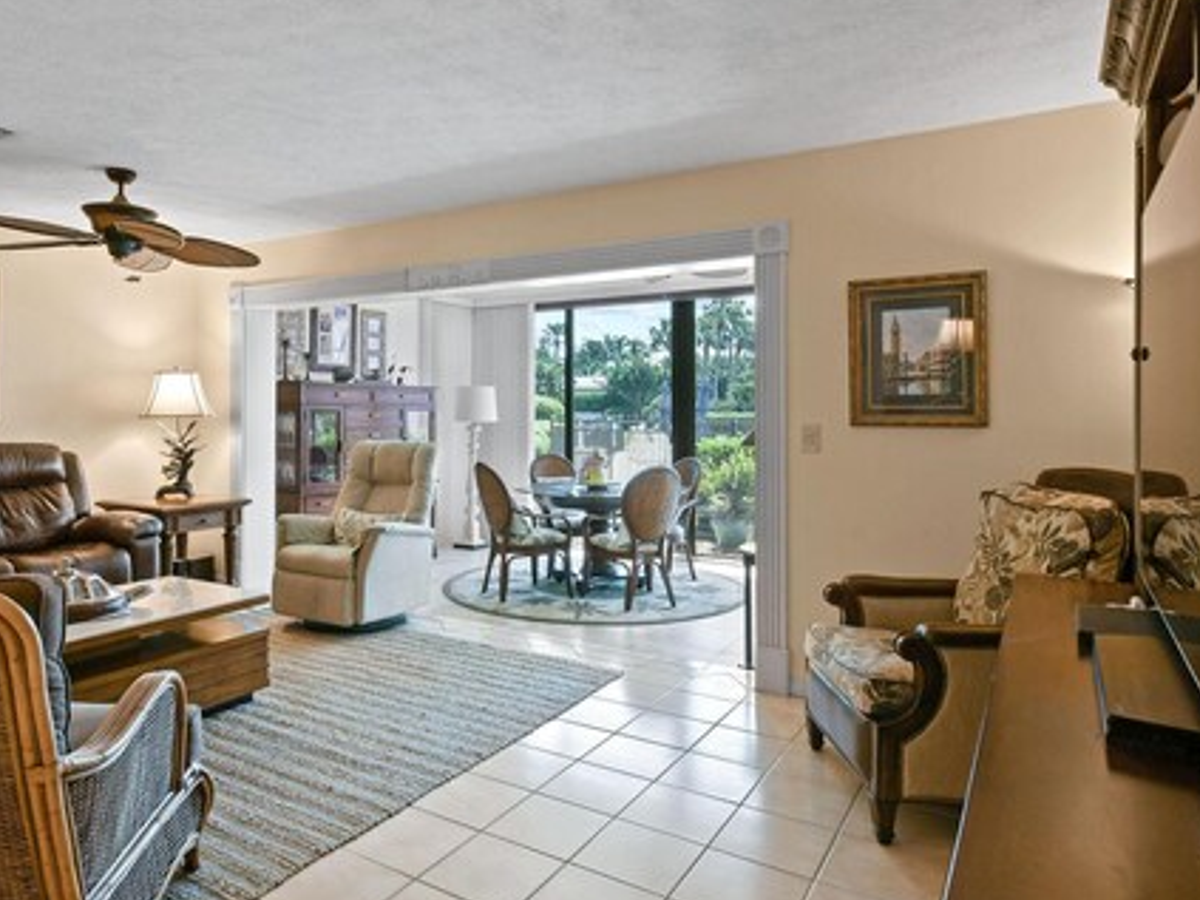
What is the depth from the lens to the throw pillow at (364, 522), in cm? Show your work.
Edges: (336, 511), (400, 521)
True span across the line of sight ~ 39.6 cm
Span in pixels = sqrt((400 - 336)**2 + (521 - 511)**2) = 65 px
Focal length ~ 840 px
Distance from the camera = focal length * true span / span in pixels = 840 * 39.6 / 65 = 511.8 cm
